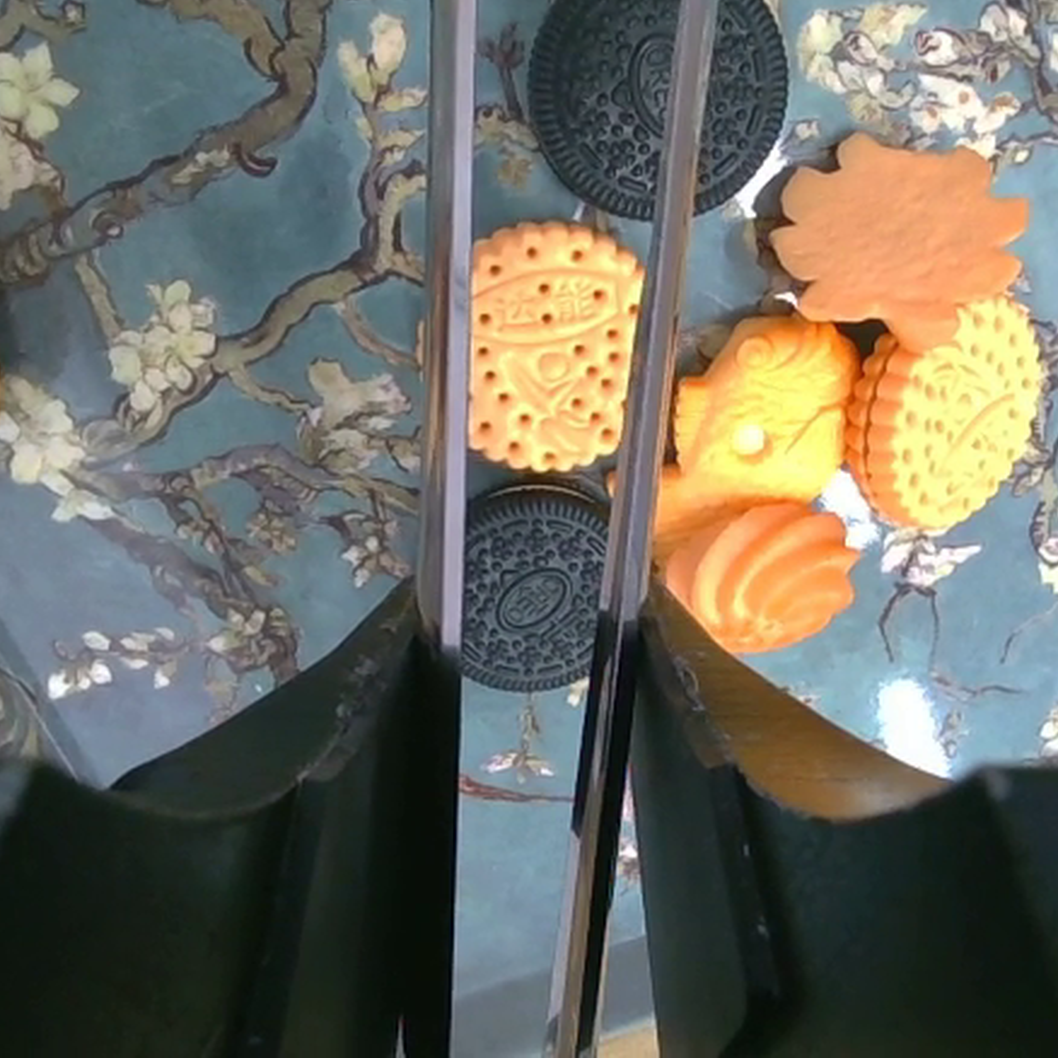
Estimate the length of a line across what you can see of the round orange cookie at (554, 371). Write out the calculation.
Real size ≈ 4.7 cm
Endpoints: (553, 470), (557, 223)
Apparent size = √((557 − 553)² + (470 − 223)²) = 247 px
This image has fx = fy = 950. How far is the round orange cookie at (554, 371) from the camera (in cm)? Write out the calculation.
Depth = focal length × real size ÷ apparent size = 950 × 4.7 ÷ 247 = 18.1 cm
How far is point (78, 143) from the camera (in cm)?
17.3
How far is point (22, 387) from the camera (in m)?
0.187
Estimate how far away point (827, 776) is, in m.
0.073
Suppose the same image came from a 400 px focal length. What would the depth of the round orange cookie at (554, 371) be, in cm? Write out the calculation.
Depth = focal length × real size ÷ apparent size = 400 × 4.7 ÷ 247 = 7.6 cm
